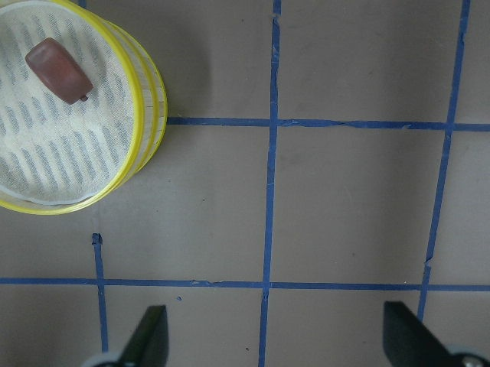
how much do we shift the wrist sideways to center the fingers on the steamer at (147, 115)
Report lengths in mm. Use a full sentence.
The arm's lateral step to align the jaws with the steamer at (147, 115) is 118 millimetres to the left.
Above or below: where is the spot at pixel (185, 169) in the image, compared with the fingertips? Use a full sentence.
The spot at pixel (185, 169) appears above the fingertips in the image.
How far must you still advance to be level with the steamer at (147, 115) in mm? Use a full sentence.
Along where the gripper points, the separation between its tips and the steamer at (147, 115) is 224 millimetres.
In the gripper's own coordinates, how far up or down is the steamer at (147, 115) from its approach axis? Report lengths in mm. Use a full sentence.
The TCP, moving up or down in the tool frame to center on the steamer at (147, 115), needs to go 108 millimetres up.
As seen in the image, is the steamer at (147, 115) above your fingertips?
Yes.
